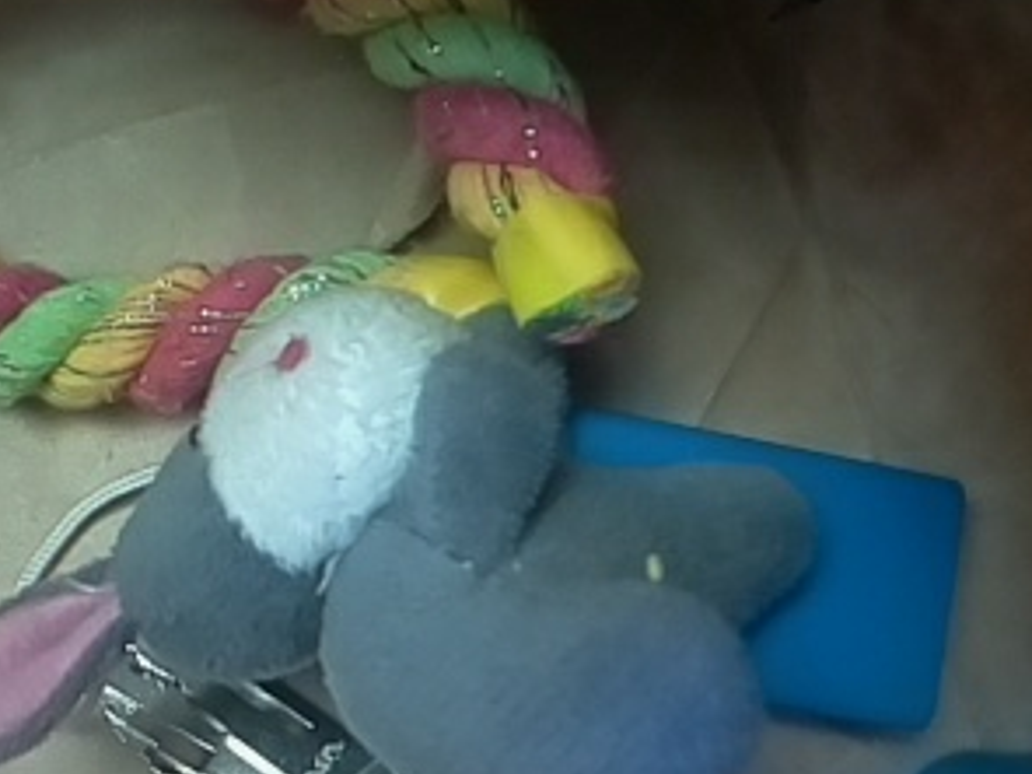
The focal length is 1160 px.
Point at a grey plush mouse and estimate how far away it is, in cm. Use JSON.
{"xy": [516, 618], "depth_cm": 8.7}
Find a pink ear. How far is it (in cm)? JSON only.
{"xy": [19, 670], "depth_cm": 11.2}
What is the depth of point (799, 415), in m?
0.146
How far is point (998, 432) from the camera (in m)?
0.135
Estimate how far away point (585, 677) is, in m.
0.081
